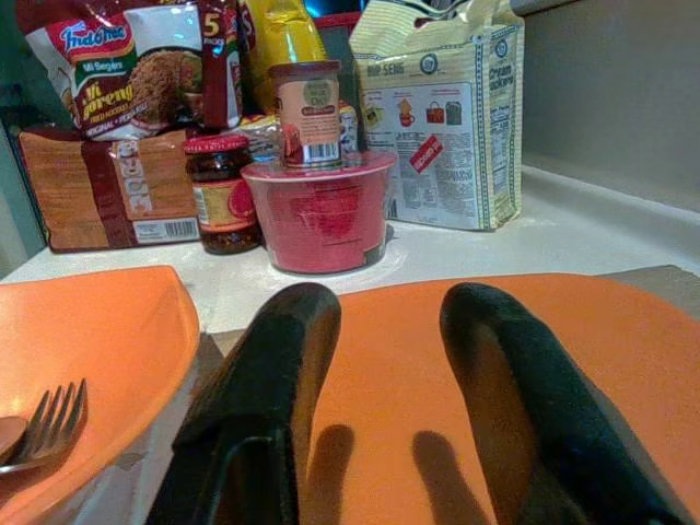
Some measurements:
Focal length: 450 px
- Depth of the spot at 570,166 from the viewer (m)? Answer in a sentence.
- The range from the camera to the spot at 570,166 is 0.462 m.
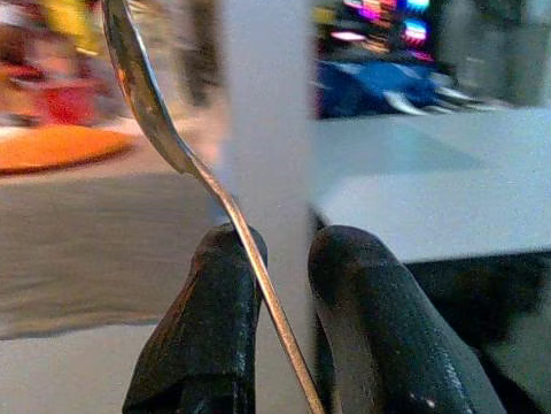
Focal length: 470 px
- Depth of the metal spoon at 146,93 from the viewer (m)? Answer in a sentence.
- The range from the camera to the metal spoon at 146,93 is 0.106 m.
